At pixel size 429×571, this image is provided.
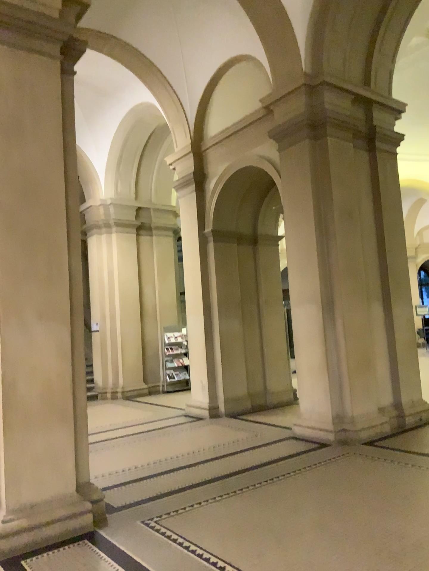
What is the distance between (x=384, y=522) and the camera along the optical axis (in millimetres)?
3490

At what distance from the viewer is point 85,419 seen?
4.12m

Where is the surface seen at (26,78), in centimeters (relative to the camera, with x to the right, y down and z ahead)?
(-154, -167, 393)

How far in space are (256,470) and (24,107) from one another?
4.02 metres

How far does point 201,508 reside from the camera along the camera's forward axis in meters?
3.94

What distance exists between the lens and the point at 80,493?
3846 millimetres

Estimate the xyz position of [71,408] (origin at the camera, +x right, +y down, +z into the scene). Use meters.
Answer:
(-1.18, 1.07, 3.94)

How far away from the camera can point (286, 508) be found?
3832mm

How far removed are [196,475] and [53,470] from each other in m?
1.59

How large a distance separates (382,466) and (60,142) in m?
4.33

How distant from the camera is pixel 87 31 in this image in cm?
437

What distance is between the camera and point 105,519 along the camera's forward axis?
3842mm

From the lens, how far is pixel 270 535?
338cm

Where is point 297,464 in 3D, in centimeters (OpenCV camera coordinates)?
(87, 193, 496)

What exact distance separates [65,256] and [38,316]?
0.54 meters

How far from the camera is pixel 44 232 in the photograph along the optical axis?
3.85 m
